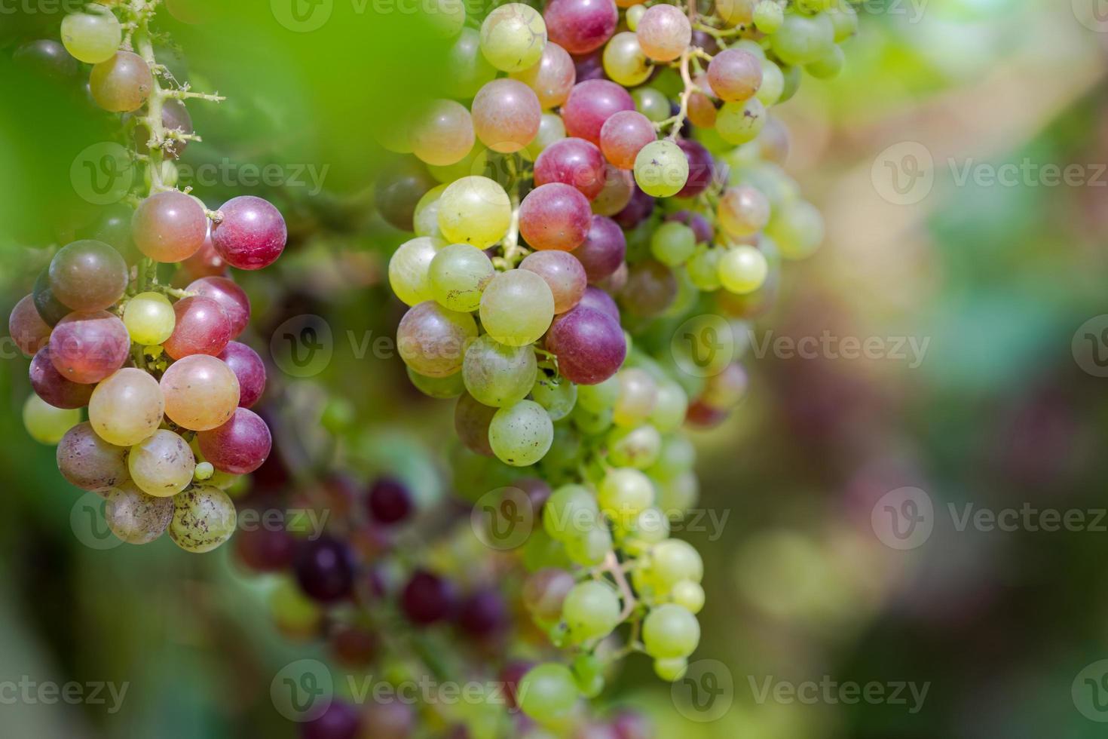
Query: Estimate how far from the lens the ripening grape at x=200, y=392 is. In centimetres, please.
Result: 27.6 cm
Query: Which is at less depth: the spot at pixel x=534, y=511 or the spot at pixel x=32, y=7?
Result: the spot at pixel x=32, y=7
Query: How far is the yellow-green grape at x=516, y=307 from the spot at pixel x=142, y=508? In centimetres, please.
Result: 8.6 cm
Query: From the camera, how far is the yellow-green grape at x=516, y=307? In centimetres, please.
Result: 28.8 cm
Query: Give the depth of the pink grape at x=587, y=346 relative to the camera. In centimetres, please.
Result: 29.7 cm
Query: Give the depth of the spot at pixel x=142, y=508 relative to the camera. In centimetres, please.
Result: 28.1 cm
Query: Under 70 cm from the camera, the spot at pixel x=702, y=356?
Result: yes
